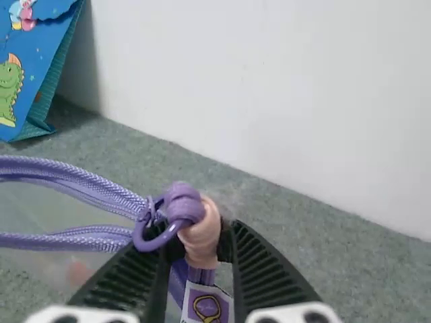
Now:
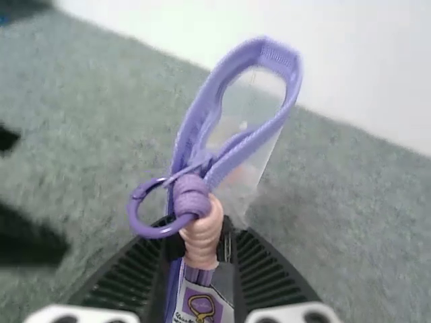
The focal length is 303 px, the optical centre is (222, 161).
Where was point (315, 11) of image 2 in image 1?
[367, 118]
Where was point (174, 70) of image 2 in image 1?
[213, 175]
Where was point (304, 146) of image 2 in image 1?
[367, 269]
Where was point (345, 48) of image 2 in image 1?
[405, 155]
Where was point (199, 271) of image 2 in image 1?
moved
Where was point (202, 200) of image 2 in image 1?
moved
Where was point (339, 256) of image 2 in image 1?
out of view
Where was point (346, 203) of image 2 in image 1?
out of view
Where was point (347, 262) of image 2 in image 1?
out of view
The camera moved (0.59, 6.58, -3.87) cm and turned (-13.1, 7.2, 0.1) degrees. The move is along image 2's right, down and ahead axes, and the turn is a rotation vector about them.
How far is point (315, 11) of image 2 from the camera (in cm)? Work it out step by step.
In image 1: (367, 118)
Lens distortion: small
Without the rotation = (367, 118) rotated by (13.1, -7.2, -0.1) degrees = (329, 48)
Disparity in y = 48 - 11 = 37 px
Pixels from centre = 48 - 161 = -113 px
Depth = (focal length × move down - pixels from centre × move ahead) / disparity = (303 × 6.58 - (-113) × (-3.87)) / 37 = (1993.74 - 437.31) / 37 = 1556.43 / 37 = 42.1 cm
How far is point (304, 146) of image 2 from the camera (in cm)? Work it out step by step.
In image 1: (367, 269)
Lens distortion: small
Without the rotation = (367, 269) rotated by (13.1, -7.2, -0.1) degrees = (317, 192)
Disparity in y = 192 - 146 = 46 px
Pixels from centre = 192 - 161 = 31 px
Depth = (focal length × move down - pixels from centre × move ahead) / disparity = (303 × 6.58 - 31 × (-3.87)) / 46 = (1993.74 - (-119.97)) / 46 = 2113.71 / 46 = 46.0 cm
